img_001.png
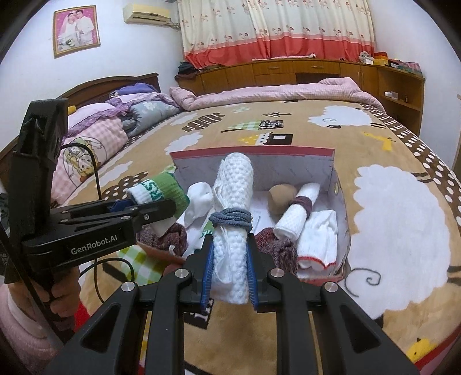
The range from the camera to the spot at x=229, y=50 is 199.0 cm.
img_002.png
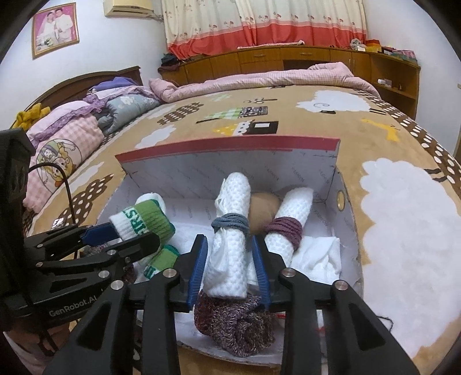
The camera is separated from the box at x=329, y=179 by 15.6 cm.
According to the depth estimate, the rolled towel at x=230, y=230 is 12.0 cm from the camera.
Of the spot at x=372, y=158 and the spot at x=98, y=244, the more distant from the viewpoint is the spot at x=372, y=158.
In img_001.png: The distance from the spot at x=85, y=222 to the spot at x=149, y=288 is 7.4 cm.
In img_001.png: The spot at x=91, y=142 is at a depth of 65.6 cm.
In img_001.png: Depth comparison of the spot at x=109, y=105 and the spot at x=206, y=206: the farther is the spot at x=109, y=105.
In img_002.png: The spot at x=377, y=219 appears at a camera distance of 15.5 cm.
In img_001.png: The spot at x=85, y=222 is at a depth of 9.3 cm.
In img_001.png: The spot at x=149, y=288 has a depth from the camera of 6.8 cm.
